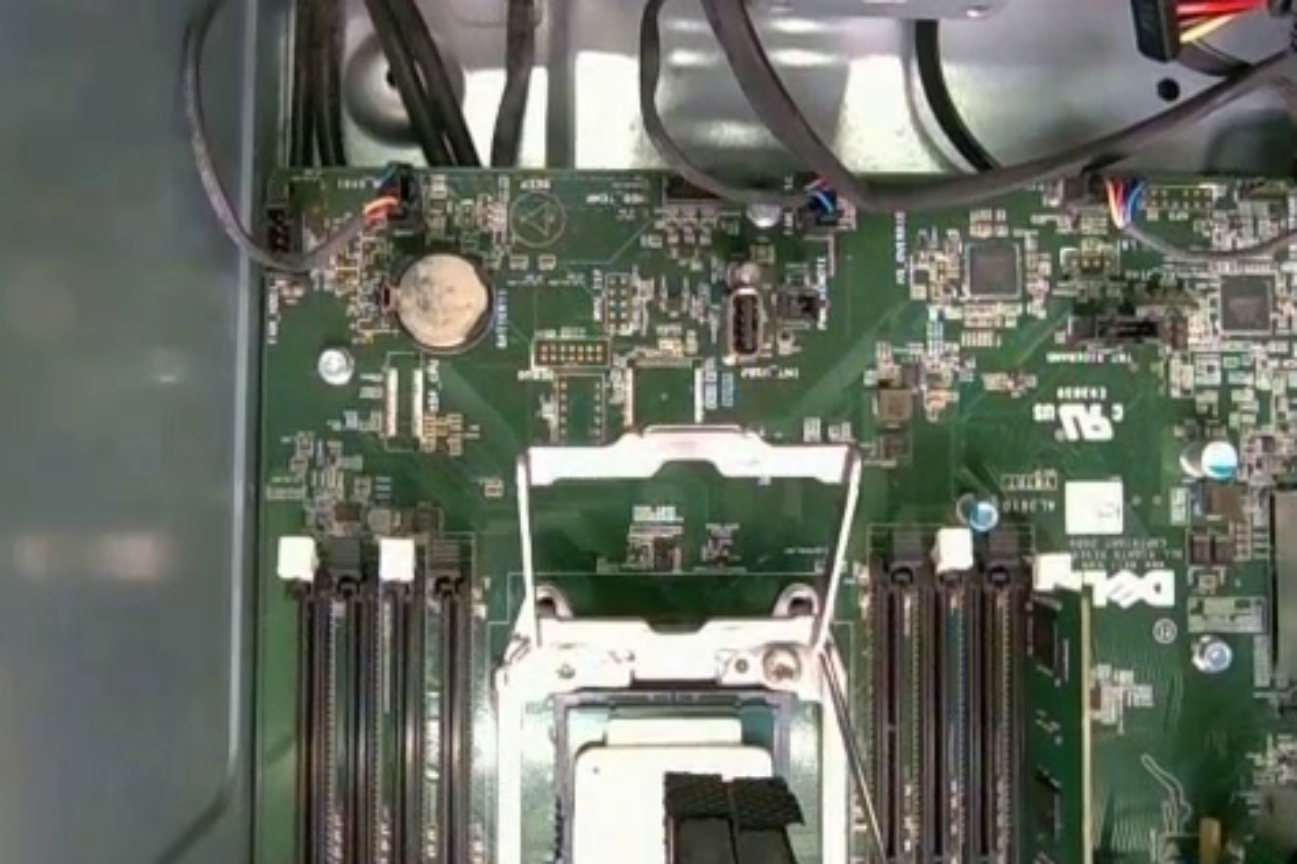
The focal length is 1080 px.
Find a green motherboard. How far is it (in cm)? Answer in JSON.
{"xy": [1080, 715], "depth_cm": 20.7}
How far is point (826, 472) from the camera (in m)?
0.235
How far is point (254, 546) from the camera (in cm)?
23.4
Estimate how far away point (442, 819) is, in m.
0.231
